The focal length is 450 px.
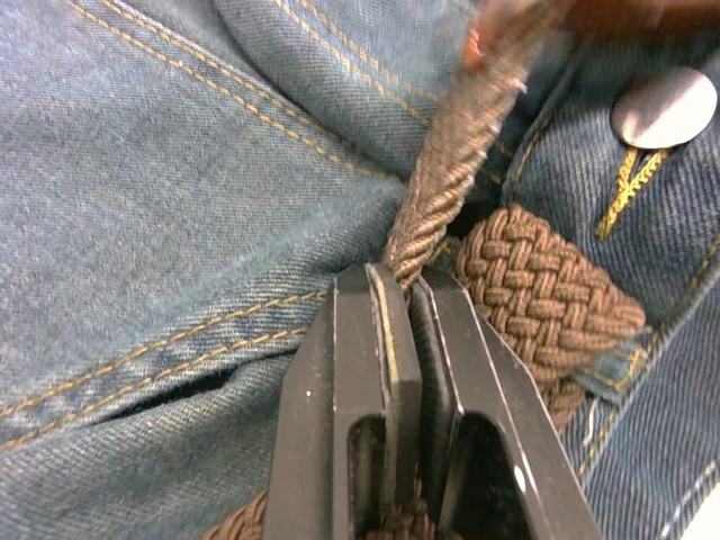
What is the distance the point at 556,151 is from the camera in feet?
0.311

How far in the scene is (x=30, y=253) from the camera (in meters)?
0.092

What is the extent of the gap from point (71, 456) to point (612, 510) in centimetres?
9.7

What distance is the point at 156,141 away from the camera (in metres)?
0.106

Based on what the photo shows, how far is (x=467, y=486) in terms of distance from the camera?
0.061m

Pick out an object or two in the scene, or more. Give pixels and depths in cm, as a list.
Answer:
- braided belt (540, 294): 7.9 cm

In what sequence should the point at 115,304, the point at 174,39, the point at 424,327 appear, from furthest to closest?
the point at 174,39 > the point at 115,304 > the point at 424,327

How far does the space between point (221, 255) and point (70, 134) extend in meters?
0.048

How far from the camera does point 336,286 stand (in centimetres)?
7.5

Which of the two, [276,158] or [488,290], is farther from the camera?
[276,158]

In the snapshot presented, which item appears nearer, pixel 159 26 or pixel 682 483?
pixel 682 483

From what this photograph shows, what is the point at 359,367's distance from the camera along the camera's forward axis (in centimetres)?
6.1

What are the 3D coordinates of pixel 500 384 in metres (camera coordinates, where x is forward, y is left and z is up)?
(0.060, -0.019, -0.016)

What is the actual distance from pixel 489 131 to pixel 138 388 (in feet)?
0.254

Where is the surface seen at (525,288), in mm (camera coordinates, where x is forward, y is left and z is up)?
(80, -30, -4)

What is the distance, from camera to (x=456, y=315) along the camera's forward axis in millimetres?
69

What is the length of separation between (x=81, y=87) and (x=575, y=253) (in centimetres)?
12.1

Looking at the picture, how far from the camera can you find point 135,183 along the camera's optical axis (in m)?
0.102
